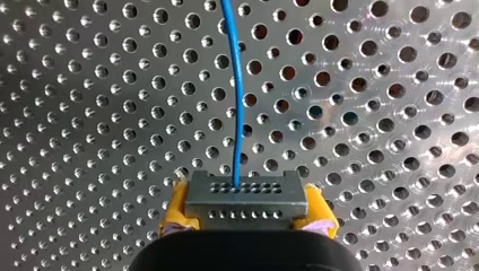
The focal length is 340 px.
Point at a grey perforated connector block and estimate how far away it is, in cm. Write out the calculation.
Pixel: (260, 206)
Opposite edges: (186, 199), (305, 199)
Size in pixels = 305 - 186 = 119 px
Actual size ≈ 4.0 cm
Distance = focal length × actual size / size in pixels = 340 × 4.0 / 119 = 11.4 cm
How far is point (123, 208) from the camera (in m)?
0.261
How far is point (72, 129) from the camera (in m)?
0.245
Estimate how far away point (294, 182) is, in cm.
12.1
